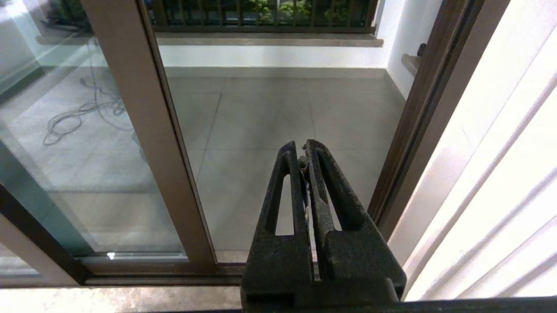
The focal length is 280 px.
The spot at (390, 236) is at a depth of 854 mm.
